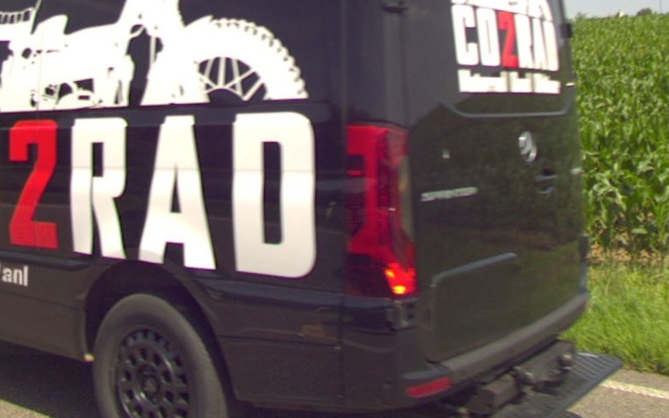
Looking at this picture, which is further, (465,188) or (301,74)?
(301,74)

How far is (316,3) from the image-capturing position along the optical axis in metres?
2.97

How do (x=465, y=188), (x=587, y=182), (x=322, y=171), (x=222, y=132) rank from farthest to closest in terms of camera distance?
(x=222, y=132) → (x=322, y=171) → (x=465, y=188) → (x=587, y=182)

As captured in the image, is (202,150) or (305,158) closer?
(305,158)

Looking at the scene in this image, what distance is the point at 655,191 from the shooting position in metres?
2.34

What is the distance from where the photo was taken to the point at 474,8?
267 centimetres

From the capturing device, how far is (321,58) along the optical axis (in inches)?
117

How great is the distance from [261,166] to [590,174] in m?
1.12

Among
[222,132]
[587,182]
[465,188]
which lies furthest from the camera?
[222,132]

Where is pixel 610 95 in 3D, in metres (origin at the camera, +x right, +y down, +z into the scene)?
(0.74, -0.30, 2.44)

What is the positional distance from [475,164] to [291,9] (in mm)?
870

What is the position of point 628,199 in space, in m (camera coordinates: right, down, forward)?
(0.78, -0.03, 2.44)

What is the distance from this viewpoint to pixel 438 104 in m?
2.67

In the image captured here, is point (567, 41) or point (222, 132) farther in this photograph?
point (222, 132)

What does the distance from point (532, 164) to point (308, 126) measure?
778mm

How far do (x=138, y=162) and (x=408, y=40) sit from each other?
1.27 metres

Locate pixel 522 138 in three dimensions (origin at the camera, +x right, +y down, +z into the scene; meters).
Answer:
(0.52, -0.20, 2.50)

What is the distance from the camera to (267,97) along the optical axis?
3079 millimetres

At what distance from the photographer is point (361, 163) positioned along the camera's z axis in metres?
2.85

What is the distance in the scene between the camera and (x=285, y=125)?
3027 millimetres

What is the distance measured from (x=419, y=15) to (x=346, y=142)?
0.47 metres

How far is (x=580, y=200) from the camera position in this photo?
2406 millimetres

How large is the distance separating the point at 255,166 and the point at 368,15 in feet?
2.17
